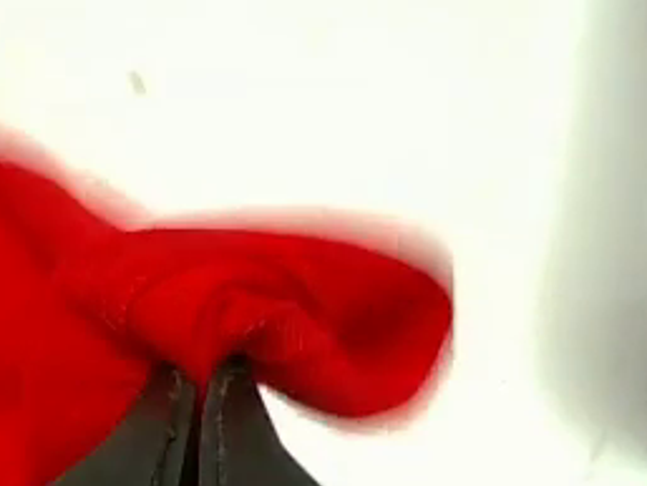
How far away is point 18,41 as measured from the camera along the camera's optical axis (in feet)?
1.353

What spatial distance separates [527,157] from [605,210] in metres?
0.037

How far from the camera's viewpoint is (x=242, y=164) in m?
0.396

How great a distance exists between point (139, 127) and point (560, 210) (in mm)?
171

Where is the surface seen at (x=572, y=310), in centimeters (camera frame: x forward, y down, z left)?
(38.1, 2.6, -9.4)

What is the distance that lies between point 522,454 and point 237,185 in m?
0.149

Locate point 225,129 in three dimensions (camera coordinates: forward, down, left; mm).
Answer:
(402, -46, 40)

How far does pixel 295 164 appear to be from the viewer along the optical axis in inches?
15.67

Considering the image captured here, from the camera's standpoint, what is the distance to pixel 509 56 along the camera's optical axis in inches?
16.67

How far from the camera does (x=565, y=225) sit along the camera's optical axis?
0.395 m

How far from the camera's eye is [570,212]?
0.397 m

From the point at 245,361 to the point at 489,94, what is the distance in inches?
11.54

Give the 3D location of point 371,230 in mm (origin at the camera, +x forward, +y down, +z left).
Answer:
(390, -5, -18)

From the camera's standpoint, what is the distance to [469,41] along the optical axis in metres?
0.426

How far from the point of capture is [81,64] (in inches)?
16.14

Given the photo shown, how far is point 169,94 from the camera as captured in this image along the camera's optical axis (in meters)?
0.407

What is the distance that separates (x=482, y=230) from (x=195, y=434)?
29.2 centimetres
